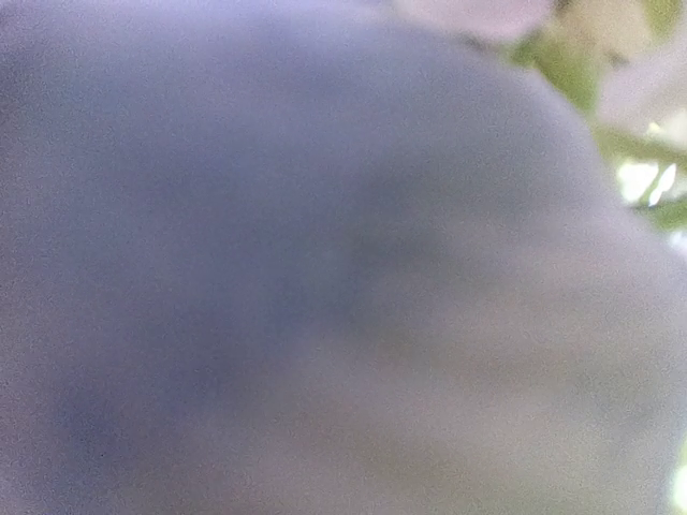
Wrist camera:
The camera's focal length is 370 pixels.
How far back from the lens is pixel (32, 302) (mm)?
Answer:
40
